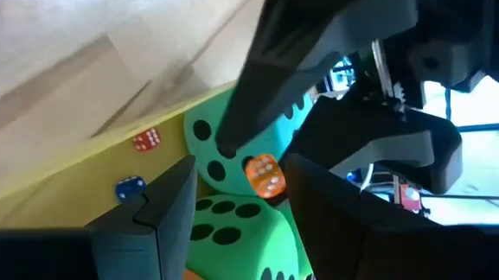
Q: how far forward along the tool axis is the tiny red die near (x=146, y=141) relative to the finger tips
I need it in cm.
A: 8.2 centimeters
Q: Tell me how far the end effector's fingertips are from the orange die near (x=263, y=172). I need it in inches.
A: 0.8 inches
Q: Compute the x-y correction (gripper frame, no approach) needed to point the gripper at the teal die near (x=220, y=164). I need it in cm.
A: 1.0 centimeters left, 4.7 centimeters down
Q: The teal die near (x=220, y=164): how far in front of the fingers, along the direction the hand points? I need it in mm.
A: 93 millimeters
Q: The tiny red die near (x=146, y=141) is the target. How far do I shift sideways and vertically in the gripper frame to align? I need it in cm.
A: 6.1 centimeters left, 2.3 centimeters down
